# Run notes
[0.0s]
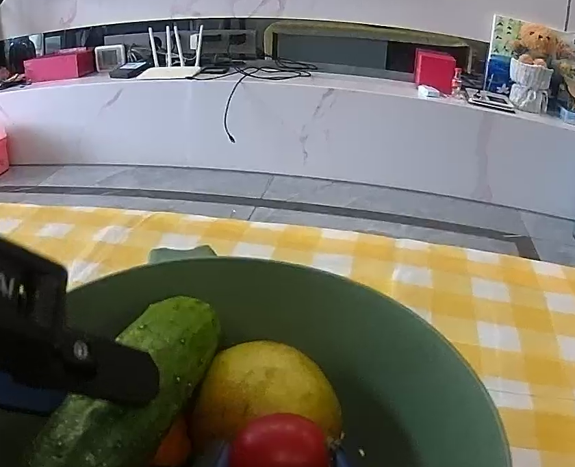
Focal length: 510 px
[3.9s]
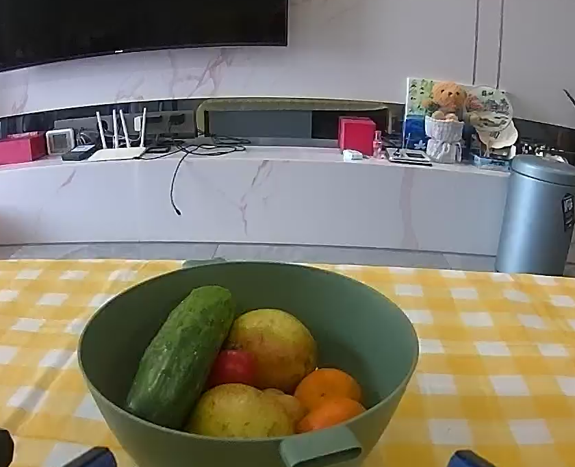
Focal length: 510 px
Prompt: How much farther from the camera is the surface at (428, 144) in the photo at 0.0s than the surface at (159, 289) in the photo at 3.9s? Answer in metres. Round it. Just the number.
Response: 1.2

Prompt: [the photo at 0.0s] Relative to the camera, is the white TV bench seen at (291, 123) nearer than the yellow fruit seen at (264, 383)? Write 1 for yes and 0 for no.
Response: 0

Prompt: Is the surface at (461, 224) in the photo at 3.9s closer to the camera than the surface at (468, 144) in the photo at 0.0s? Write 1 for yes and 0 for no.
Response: 0

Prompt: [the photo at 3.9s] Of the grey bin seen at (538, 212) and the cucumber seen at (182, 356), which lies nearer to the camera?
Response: cucumber

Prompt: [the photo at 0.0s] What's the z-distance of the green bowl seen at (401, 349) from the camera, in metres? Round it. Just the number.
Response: 0.2

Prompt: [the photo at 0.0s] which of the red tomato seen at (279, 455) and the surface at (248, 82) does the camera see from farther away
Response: surface at (248, 82)

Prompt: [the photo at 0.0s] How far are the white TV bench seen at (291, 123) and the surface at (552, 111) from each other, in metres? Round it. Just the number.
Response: 0.9

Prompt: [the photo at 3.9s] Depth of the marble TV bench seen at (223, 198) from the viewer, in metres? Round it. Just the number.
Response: 1.8

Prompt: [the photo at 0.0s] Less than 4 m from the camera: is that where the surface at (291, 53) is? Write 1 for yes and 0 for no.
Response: 1

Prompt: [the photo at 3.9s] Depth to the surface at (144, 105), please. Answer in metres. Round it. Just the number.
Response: 1.9

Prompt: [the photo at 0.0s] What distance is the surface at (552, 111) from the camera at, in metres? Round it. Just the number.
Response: 1.5

